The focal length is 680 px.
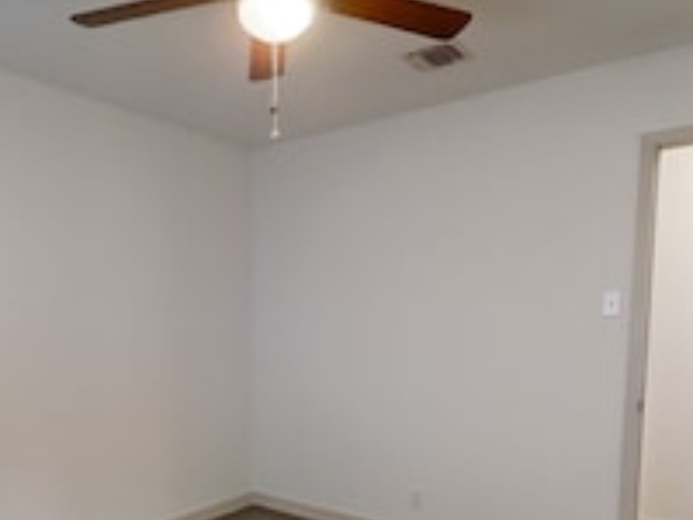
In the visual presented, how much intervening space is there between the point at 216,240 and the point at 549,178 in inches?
72.3

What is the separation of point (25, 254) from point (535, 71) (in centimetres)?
237

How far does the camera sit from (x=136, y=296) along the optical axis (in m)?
3.48

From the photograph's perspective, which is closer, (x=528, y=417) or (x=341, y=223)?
(x=528, y=417)

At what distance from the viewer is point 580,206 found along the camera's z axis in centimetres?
323

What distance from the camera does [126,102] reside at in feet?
11.1

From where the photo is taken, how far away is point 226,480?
3982 mm

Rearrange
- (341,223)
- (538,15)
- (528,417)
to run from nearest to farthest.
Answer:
(538,15) → (528,417) → (341,223)

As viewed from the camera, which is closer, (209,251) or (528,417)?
(528,417)

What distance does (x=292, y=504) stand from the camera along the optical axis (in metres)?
4.00

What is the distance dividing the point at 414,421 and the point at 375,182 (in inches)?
51.3

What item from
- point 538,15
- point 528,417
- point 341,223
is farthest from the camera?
point 341,223

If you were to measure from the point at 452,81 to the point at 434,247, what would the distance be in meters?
0.80

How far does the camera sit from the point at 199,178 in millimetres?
3913

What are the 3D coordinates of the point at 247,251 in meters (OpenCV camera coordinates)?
(-0.66, 0.00, 4.24)

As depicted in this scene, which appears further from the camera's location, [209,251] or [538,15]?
[209,251]

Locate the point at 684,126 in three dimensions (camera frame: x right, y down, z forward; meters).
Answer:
(1.29, -0.47, 3.02)

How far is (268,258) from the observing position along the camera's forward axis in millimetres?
4207

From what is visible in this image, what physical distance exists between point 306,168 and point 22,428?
7.00 ft

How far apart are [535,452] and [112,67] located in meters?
2.57

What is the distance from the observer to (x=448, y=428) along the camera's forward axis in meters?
3.52

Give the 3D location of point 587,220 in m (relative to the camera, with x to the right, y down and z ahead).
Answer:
(1.01, -0.12, 3.20)

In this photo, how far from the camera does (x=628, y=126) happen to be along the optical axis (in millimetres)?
3135
